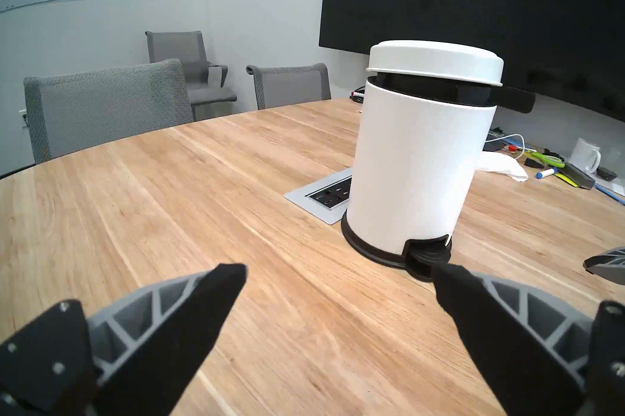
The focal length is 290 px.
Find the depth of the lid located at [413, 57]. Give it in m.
0.29
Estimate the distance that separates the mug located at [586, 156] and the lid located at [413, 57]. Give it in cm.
93
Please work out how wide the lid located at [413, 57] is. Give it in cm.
3
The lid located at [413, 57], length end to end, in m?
0.15
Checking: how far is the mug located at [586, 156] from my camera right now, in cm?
86
